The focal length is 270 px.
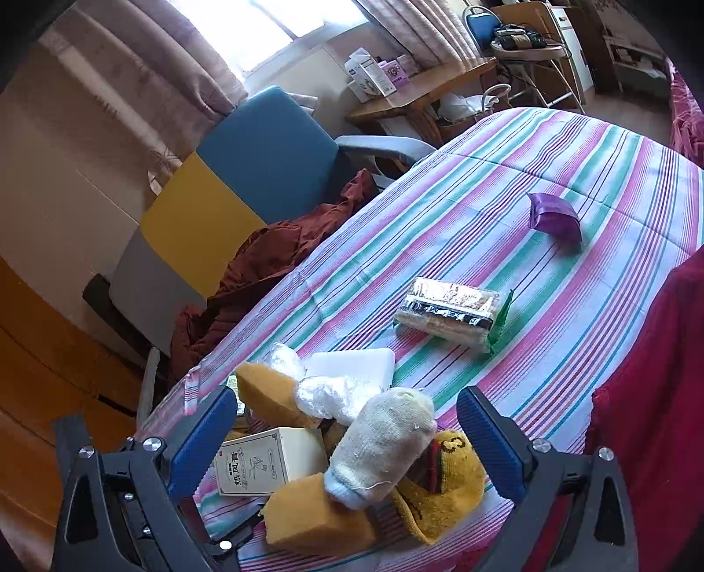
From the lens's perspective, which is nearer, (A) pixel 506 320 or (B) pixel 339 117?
(A) pixel 506 320

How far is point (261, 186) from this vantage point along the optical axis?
825 mm

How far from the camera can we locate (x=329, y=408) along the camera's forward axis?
0.615ft

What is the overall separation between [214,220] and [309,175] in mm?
367

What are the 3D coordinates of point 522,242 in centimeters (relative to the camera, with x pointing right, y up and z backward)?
(17.6, 6.5, -22.5)

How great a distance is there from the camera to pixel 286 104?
72.9 cm

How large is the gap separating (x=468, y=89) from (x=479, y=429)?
1137mm

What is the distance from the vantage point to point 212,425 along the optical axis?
8.5cm

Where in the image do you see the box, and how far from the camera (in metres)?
(269, 462), 0.171 metres

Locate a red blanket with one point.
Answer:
[651, 396]

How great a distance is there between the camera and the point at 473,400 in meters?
0.094

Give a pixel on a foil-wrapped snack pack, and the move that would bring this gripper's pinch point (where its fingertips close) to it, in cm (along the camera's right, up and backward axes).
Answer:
[453, 313], offset (8.9, 3.2, -8.4)

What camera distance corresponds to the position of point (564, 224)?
0.586ft

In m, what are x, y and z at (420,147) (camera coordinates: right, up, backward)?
(0.163, 0.348, -0.501)

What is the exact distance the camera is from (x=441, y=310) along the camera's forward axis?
8.73 inches

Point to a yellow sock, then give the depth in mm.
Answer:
(445,484), 123 mm

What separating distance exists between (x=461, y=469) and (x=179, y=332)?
71.9 cm

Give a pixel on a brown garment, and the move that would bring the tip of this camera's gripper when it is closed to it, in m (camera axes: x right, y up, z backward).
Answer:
(264,264), offset (-0.173, 0.127, -0.421)

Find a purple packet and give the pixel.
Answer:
(555, 218)

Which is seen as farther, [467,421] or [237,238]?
[237,238]

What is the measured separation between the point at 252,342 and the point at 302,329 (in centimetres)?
11.1

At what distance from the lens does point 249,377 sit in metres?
0.233

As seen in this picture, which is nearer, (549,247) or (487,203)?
(549,247)
